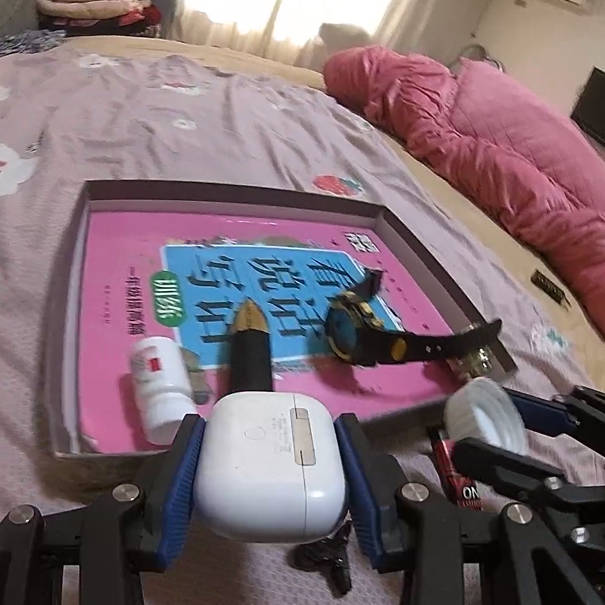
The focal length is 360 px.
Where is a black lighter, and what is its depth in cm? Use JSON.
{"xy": [251, 356], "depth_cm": 18.4}
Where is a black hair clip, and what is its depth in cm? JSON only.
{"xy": [326, 557], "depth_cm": 14.5}
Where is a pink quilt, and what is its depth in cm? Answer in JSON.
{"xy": [499, 164], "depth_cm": 63.9}
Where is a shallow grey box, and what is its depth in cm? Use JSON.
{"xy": [217, 192], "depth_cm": 29.4}
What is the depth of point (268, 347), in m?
0.19
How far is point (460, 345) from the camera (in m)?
0.21
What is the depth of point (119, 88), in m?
0.49
